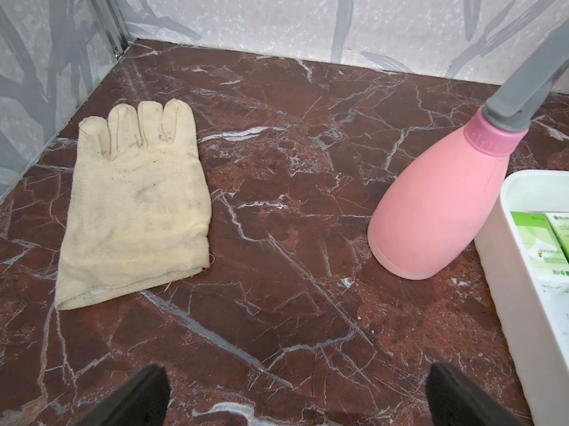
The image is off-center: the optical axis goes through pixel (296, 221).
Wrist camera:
Q1. Please provide the x, y, z coordinates, in m, of the pink spray bottle in a frame centered at the closed fingertips of the gripper and aligned with the camera (x right, y up, z backward).
A1. (0.101, 0.058, -0.109)

Q2. I'm trying to figure out where the glove is compared to the tips of the gripper fingers. Can you give me x, y, z in m? The axes follow the camera: x right, y up, z backward.
A2. (-0.164, 0.062, -0.190)

